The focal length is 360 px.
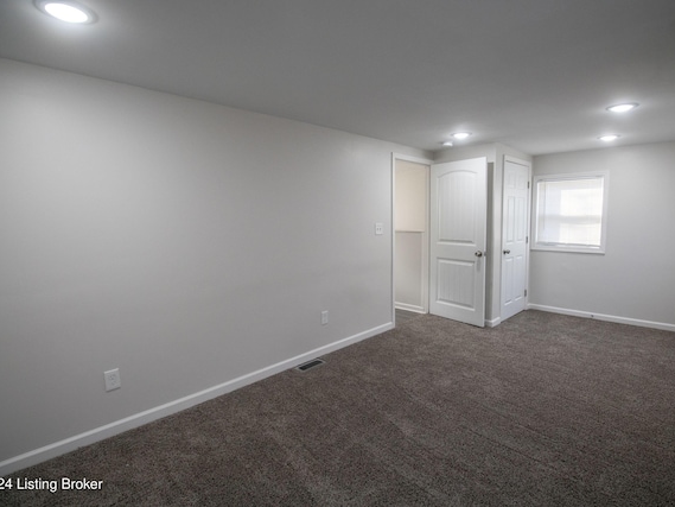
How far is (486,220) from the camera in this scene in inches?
163

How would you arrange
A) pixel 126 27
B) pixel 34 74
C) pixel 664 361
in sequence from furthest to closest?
pixel 664 361 > pixel 34 74 > pixel 126 27

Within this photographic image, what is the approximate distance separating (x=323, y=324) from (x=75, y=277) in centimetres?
201

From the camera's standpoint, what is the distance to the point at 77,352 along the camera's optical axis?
2157 mm

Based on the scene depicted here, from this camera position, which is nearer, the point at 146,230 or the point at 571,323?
the point at 146,230

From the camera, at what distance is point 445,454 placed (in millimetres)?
2006

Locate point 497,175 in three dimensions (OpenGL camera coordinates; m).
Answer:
(1.87, 0.91, -4.10)

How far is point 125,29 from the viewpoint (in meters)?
1.60

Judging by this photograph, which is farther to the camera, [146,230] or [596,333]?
[596,333]

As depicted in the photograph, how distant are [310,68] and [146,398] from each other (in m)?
2.33

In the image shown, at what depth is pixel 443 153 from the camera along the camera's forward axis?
14.9ft

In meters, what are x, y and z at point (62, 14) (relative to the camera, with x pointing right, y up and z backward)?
(-1.12, 0.97, -1.49)

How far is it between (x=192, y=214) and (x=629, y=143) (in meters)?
4.66

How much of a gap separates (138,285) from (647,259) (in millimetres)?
5164

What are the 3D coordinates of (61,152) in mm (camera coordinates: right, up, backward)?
(-1549, 566, -2052)

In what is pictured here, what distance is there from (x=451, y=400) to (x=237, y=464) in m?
1.51

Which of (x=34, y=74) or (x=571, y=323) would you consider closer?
(x=34, y=74)

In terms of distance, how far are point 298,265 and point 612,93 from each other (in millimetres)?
2639

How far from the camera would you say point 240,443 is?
85.0 inches

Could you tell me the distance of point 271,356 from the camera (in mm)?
3079

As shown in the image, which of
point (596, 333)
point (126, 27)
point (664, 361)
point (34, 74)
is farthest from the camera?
point (596, 333)

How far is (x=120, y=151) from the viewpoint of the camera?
224 cm

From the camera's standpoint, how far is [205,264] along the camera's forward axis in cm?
263
